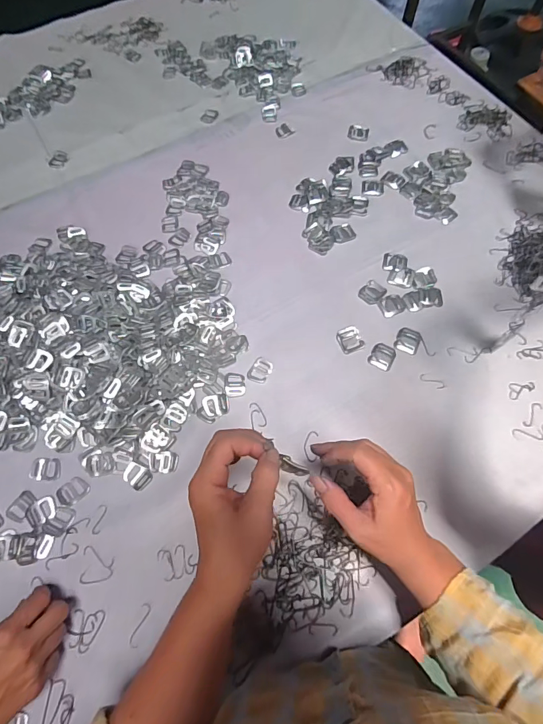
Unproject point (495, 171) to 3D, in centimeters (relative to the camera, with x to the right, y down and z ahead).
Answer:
(37.0, -31.5, 67.2)

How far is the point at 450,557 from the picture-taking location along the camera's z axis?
1.175 ft

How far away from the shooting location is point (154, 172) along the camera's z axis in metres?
0.673

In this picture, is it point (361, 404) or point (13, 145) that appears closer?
point (361, 404)

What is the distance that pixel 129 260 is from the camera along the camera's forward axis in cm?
60.0

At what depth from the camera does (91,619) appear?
1.397ft

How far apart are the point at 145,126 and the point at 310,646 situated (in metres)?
0.809

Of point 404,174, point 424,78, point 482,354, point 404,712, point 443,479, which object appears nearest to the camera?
point 404,712

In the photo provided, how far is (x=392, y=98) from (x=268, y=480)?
0.748 m

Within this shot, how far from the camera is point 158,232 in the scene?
629 millimetres

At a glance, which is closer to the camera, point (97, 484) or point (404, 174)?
point (97, 484)

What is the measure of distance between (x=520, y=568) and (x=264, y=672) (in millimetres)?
328

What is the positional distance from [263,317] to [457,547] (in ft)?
1.194

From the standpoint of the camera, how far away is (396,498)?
0.330 meters

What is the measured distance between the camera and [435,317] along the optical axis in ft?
1.867

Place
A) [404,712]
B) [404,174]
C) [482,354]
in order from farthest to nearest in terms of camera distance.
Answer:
[404,174] → [482,354] → [404,712]

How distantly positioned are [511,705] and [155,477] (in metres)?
0.379

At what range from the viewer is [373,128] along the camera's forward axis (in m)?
0.710

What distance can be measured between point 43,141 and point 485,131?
0.768 m

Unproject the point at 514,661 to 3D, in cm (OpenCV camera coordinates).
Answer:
(17.8, 21.9, 29.7)

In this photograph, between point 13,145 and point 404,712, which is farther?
point 13,145

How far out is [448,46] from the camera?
158.5 cm

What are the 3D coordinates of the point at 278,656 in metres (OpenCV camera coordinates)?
(0.007, 0.294, 0.406)
